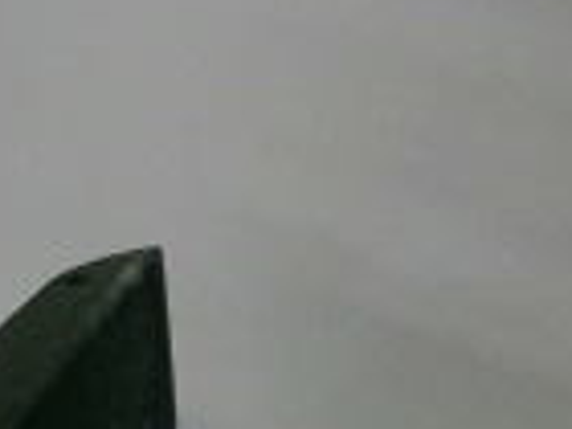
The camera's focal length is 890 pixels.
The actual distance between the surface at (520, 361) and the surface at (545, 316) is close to 0.3 inches.
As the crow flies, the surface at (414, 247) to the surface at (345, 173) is 0.7 inches.
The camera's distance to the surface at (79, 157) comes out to 6.1 inches.
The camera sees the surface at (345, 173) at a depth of 5.6 inches.
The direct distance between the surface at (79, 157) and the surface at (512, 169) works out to 2.8 inches.
